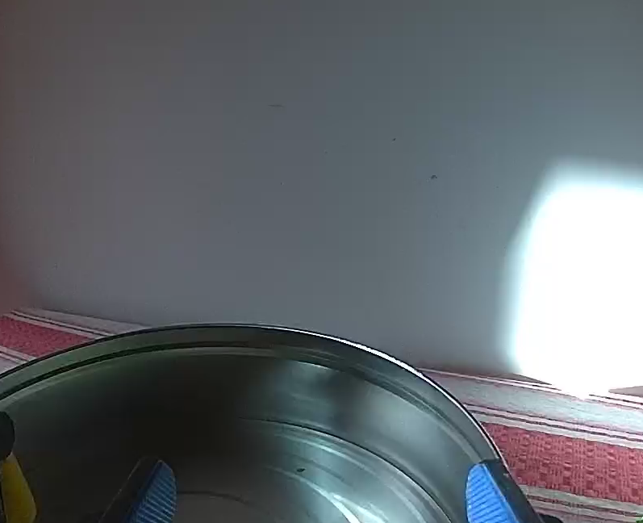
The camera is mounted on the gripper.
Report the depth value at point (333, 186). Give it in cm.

37

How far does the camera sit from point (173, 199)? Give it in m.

0.42

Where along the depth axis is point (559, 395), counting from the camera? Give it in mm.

321

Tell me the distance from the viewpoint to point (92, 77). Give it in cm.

42

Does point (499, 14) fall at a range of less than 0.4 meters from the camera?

Yes.

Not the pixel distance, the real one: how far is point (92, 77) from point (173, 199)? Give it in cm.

15

